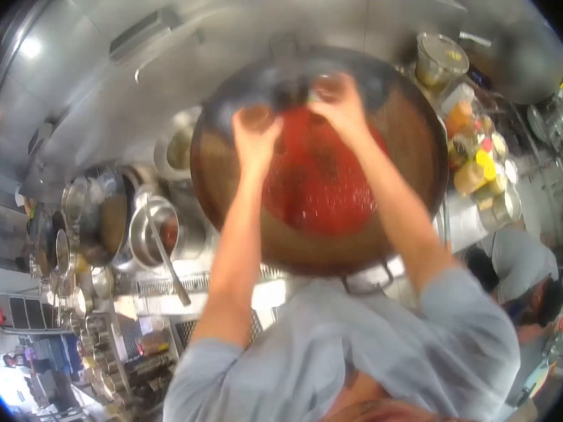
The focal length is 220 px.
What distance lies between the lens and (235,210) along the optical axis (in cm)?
36.7

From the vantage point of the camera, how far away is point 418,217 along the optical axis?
0.982 feet

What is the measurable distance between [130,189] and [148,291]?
18.52 inches

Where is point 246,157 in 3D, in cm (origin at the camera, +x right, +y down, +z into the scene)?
(-6.1, -9.5, 37.1)

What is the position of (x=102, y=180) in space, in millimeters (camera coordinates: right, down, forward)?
(-832, -146, 741)

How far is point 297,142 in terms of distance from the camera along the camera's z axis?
1.990 ft

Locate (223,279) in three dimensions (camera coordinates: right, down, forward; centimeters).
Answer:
(-9.1, 10.8, 32.1)

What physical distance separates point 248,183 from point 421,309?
0.329 meters

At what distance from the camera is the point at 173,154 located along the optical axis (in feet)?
2.712

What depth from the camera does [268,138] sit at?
36.9 cm

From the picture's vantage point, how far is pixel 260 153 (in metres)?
0.367

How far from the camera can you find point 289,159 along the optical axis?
61.4 cm

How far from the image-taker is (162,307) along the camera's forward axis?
73.0 cm

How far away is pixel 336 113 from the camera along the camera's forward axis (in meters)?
0.331
